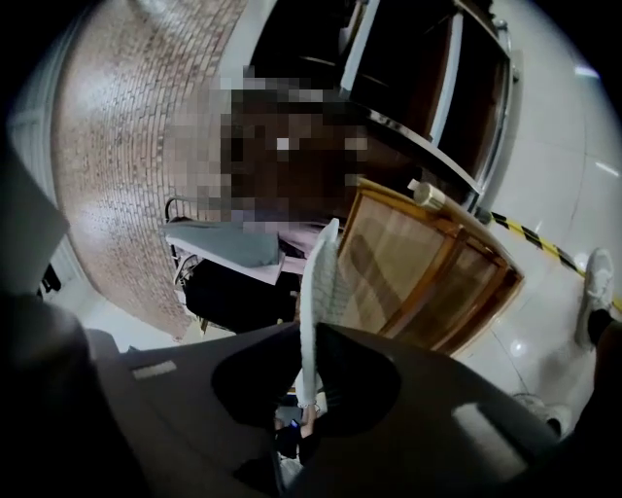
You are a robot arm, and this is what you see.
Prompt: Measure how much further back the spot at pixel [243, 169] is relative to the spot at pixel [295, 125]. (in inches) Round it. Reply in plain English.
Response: 4 in behind.

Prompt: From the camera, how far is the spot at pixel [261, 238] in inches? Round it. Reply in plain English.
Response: I'd say 17 in.

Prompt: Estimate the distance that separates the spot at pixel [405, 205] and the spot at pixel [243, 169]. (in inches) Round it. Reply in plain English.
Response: Roughly 16 in in a straight line.

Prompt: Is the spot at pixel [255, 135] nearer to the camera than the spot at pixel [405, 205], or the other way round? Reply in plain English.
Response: The spot at pixel [405, 205], I think.

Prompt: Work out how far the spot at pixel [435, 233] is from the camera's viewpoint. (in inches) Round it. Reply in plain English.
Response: Approximately 5 in.

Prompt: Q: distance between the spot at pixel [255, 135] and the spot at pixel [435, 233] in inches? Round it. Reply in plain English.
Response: My estimate is 17 in.

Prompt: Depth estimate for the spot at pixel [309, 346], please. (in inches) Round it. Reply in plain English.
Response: Approximately 4 in.

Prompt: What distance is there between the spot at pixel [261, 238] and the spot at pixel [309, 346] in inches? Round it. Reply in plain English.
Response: About 16 in.

